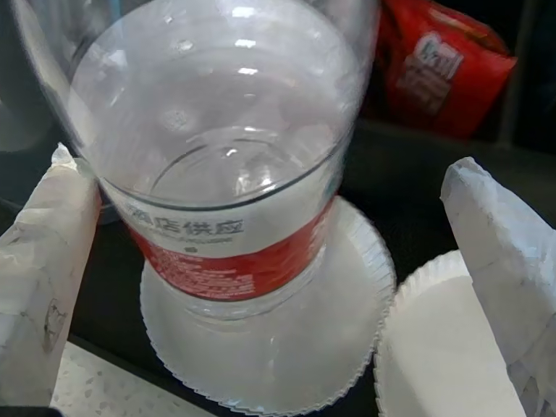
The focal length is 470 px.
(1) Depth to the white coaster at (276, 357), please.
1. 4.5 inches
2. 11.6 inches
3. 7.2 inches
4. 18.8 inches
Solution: 3.
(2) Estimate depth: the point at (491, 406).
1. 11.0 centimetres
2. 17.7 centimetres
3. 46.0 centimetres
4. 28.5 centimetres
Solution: 2.
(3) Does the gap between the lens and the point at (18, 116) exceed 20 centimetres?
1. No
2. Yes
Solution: 1.
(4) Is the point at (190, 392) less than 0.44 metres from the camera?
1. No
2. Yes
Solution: 2.
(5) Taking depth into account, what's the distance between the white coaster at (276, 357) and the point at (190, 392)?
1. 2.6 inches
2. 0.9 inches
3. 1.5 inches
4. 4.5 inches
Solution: 3.
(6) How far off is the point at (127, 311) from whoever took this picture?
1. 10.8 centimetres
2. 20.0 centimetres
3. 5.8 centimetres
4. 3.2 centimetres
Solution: 2.
